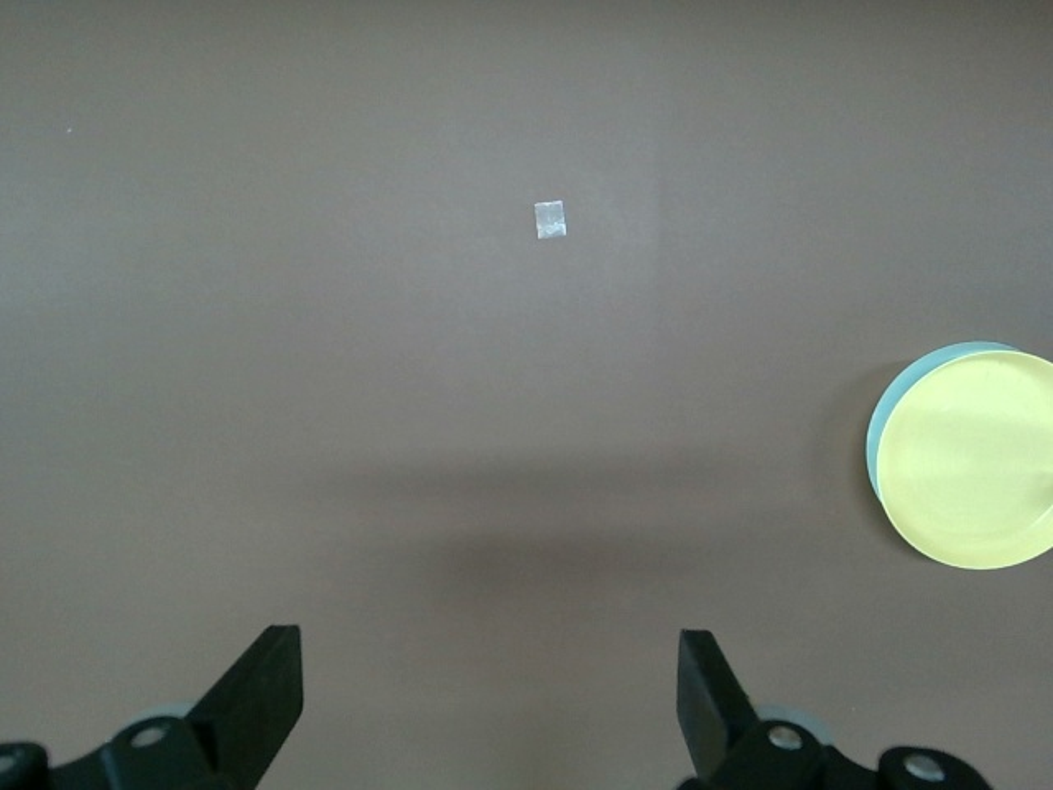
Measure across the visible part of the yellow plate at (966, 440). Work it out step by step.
Actual size ≈ 18.3 cm
Opposite edges: (964, 357), (964, 566)
Apparent size = 566 − 357 = 209 px
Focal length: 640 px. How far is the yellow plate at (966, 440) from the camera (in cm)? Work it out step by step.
Distance = focal length × actual size ÷ apparent size = 640 × 18.3 ÷ 209 = 56.0 cm
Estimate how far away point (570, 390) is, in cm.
55.8
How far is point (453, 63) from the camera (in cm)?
52.7
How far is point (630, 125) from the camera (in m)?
0.530
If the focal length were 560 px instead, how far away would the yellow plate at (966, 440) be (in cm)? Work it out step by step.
Distance = focal length × actual size ÷ apparent size = 560 × 18.3 ÷ 209 = 49.0 cm
